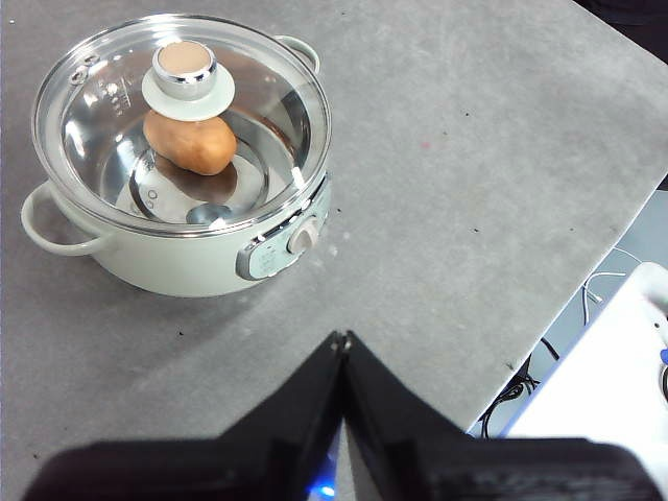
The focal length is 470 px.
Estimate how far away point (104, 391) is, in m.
0.423
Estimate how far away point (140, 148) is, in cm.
46.6
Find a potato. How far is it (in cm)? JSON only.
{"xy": [190, 142], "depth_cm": 43.4}
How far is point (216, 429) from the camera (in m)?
0.421
